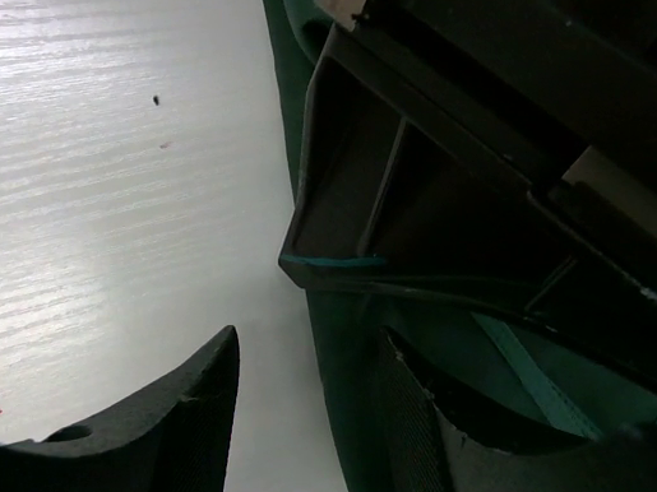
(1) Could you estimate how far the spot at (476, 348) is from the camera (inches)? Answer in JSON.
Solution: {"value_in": 7.5}
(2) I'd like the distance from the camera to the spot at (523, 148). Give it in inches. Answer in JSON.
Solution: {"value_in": 2.9}
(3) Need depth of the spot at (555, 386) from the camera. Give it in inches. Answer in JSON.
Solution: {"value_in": 7.7}
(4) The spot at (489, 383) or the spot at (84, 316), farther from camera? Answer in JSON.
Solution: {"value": "spot at (489, 383)"}
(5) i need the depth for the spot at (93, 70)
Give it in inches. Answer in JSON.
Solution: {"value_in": 5.7}
